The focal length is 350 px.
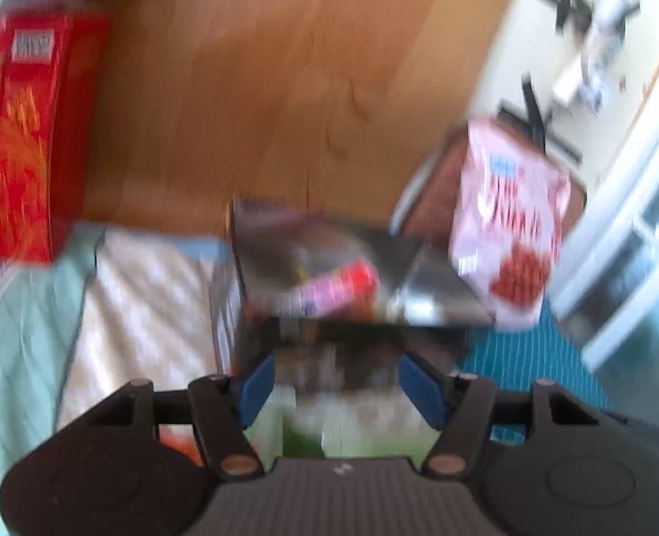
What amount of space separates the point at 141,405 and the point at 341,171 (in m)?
0.34

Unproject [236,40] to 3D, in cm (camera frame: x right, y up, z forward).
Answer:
(-8.1, 19.5, 24.9)

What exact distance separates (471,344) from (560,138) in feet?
1.25

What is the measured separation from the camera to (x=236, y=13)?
232 mm

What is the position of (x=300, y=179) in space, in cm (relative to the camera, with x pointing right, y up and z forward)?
(-3.2, 9.5, 37.1)

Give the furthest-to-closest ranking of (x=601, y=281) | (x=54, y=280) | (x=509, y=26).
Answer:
(x=601, y=281)
(x=509, y=26)
(x=54, y=280)

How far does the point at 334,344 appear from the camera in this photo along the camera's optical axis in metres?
0.20

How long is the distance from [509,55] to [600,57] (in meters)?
0.14

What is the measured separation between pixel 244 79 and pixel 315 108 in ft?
0.24

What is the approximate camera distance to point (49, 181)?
0.609 feet

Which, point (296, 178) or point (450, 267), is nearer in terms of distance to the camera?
point (450, 267)

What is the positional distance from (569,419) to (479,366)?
0.914ft

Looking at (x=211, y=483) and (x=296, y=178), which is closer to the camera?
(x=211, y=483)

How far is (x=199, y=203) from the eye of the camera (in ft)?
1.14

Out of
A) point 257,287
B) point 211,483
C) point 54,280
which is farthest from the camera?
point 54,280

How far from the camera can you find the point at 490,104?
362mm

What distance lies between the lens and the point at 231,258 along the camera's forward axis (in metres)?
0.20

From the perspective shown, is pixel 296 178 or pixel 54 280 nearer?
pixel 54 280

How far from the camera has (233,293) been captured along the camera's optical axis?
0.19 meters

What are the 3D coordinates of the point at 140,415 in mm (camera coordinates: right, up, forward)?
(-46, -35, 71)

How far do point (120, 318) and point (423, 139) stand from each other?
1.098 feet

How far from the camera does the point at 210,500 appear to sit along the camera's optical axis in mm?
49

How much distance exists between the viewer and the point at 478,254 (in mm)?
365
